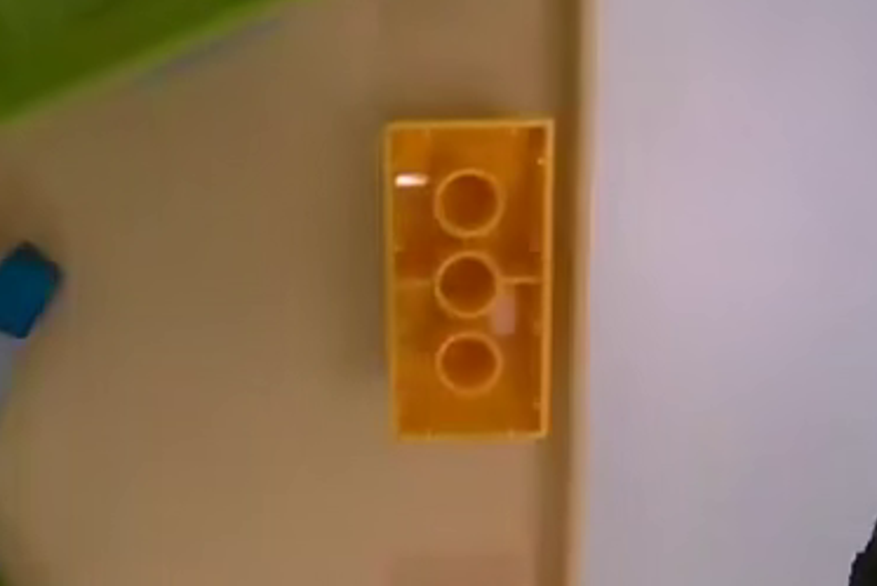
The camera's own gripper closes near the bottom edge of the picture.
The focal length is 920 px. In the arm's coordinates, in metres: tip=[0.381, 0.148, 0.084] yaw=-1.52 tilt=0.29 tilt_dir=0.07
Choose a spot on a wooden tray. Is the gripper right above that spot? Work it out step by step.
Wooden tray: at (215, 413)
Where the gripper would land: (405, 336)
Error right in the image ≈ -0.043 m
Error up in the image ≈ -0.024 m
Image right, in the arm's axes = (cos(yaw), sin(yaw)) = (cos(-1.52), sin(-1.52)) = (0.051, -0.999)
Image up, in the arm's axes = (-sin(yaw), cos(yaw)) = (0.999, 0.051)
Move = error right × image right + error up × image up = -0.043 × (0.051, -0.999) + (-0.024) × (0.999, 0.051) = (-0.026, 0.042) m
New position = tip + move = (0.381, 0.148) + (-0.026, 0.042) = (0.355, 0.190) m
Distance to move = √((-0.026)² + 0.042²) = 0.049 m
Lined up (within 0.02 m)? 0.049 ≥ 0.02, so no
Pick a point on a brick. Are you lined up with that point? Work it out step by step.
Brick: at (471, 281)
Where the gripper would land: (405, 336)
Error right in the image ≈ 0.014 m
Error up in the image ≈ 0.010 m
Image right, in the arm's axes = (cos(yaw), sin(yaw)) = (cos(-1.52), sin(-1.52)) = (0.051, -0.999)
Image up, in the arm's axes = (-sin(yaw), cos(yaw)) = (0.999, 0.051)
Move = error right × image right + error up × image up = 0.014 × (0.051, -0.999) + 0.010 × (0.999, 0.051) = (0.011, -0.013) m
New position = tip + move = (0.381, 0.148) + (0.011, -0.013) = (0.392, 0.135) m
Distance to move = √(0.011² + (-0.013)²) = 0.017 m
Lined up (within 0.02 m)? 0.017 < 0.02, so yes
